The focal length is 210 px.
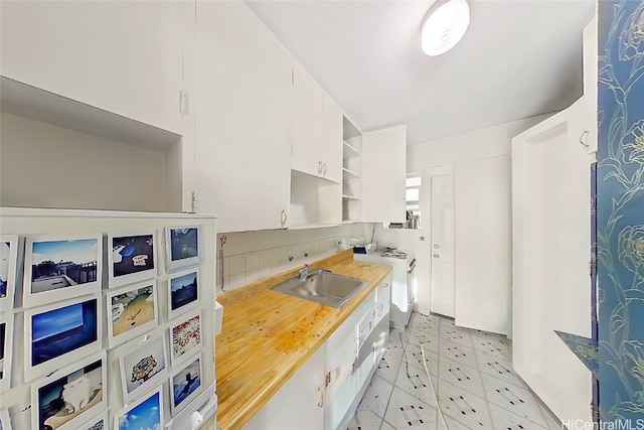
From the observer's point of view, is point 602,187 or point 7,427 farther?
point 602,187

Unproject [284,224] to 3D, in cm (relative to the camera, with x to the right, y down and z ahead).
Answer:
(-22, 5, 123)

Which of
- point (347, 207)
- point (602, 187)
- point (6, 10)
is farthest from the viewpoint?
point (347, 207)

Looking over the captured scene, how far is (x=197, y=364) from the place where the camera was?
466mm

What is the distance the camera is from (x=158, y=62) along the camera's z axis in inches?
26.4

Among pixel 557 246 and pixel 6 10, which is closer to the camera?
pixel 6 10

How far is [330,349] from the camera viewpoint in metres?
1.10

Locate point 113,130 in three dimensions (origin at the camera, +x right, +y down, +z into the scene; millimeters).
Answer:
(-684, -277, 694)

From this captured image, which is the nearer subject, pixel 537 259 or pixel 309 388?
pixel 309 388

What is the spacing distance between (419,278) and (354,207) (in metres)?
1.49

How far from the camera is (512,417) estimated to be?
149 cm

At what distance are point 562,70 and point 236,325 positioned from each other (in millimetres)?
2735

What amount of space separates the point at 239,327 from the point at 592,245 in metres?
1.78

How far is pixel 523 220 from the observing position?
1.76 m

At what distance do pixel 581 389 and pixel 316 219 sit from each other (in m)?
2.04

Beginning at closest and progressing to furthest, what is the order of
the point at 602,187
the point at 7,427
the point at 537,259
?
the point at 7,427 < the point at 602,187 < the point at 537,259

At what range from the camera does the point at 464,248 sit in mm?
2633

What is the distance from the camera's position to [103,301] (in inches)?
12.9

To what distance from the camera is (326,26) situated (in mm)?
1163

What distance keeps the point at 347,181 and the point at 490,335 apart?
2.44 metres

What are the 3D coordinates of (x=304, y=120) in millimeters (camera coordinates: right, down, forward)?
(-116, -624, 1397)

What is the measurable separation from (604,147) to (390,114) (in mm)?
1688

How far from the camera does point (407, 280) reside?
8.34 ft
